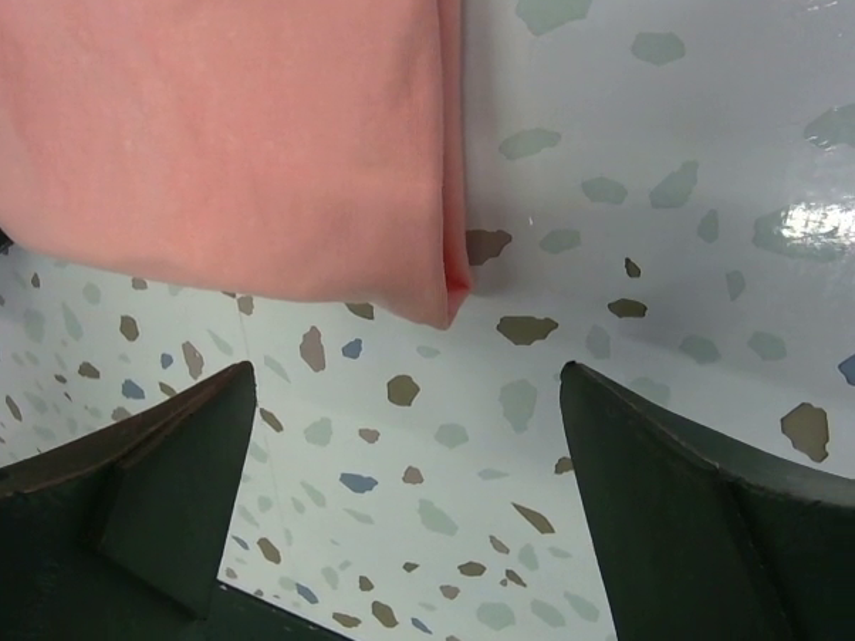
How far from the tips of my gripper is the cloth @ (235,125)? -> 8.9 cm
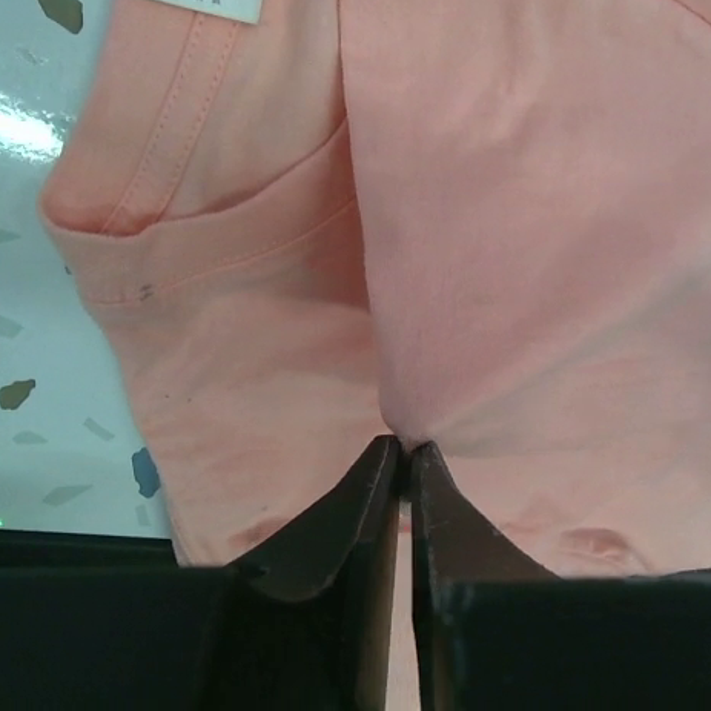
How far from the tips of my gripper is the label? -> 12.1 cm
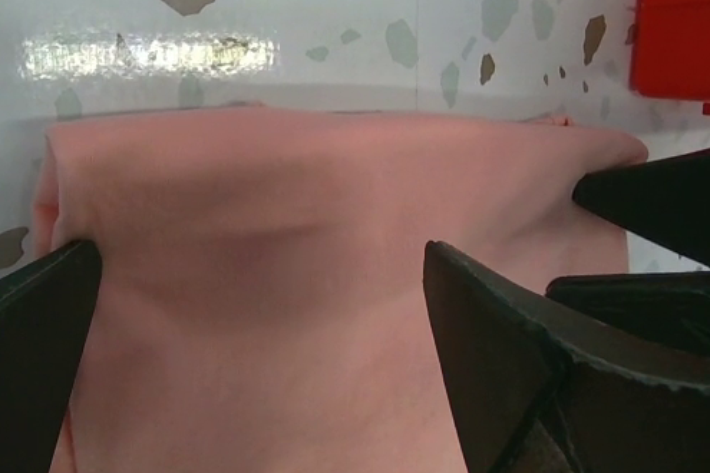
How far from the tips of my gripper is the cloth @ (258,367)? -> 4.7 cm
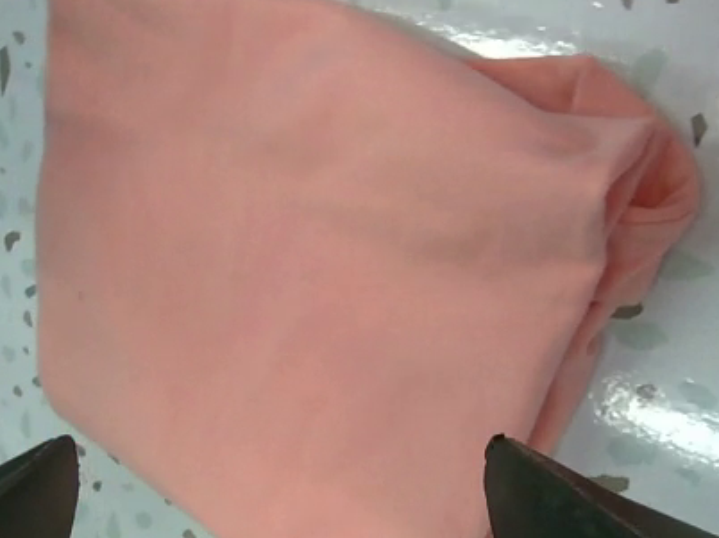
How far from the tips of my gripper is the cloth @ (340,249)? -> 12.7 cm
